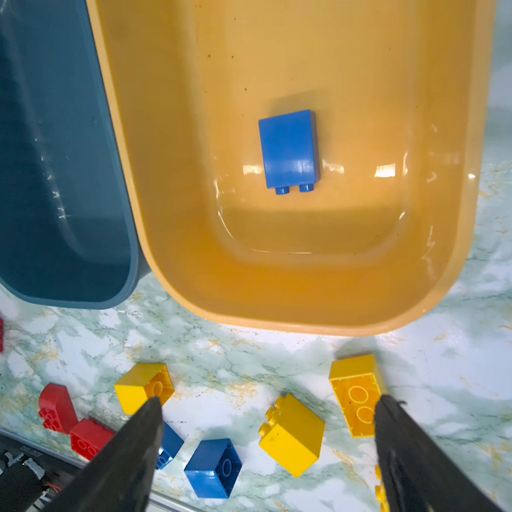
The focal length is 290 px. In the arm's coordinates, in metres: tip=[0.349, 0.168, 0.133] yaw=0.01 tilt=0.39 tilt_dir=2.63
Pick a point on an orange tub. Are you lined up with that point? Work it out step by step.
Orange tub: pixel (342, 258)
Where the gripper would land: (299, 325)
Offset right in the picture ≈ 0.016 m
Offset up in the picture ≈ 0.018 m
Picture right, in the arm's axes = (cos(yaw), sin(yaw)) = (cos(0.01), sin(0.01)) = (1.000, 0.010)
Picture up, in the arm's axes = (-sin(yaw), cos(yaw)) = (-0.010, 1.000)
Move = offset right × picture right + offset up × picture up = 0.016 × (1.000, 0.010) + 0.018 × (-0.010, 1.000) = (0.016, 0.018) m
Goal = tip + move = (0.349, 0.168) + (0.016, 0.018) = (0.365, 0.186) m
Distance to move = √(0.016² + 0.018²) = 0.024 m
Lined up (within 0.02 m)? 0.024 ≥ 0.02, so no
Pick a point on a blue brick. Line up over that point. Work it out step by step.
Blue brick: pixel (288, 132)
Where the gripper would land: (299, 325)
Offset right in the picture ≈ -0.018 m
Offset up in the picture ≈ 0.091 m
Picture right, in the arm's axes = (cos(yaw), sin(yaw)) = (cos(0.01), sin(0.01)) = (1.000, 0.010)
Picture up, in the arm's axes = (-sin(yaw), cos(yaw)) = (-0.010, 1.000)
Move = offset right × picture right + offset up × picture up = -0.018 × (1.000, 0.010) + 0.091 × (-0.010, 1.000) = (-0.019, 0.091) m
Goal = tip + move = (0.349, 0.168) + (-0.019, 0.091) = (0.330, 0.259) m
Distance to move = √((-0.019)² + 0.091²) = 0.093 m
Lined up before moving (within 0.02 m)? 0.093 ≥ 0.02, so no
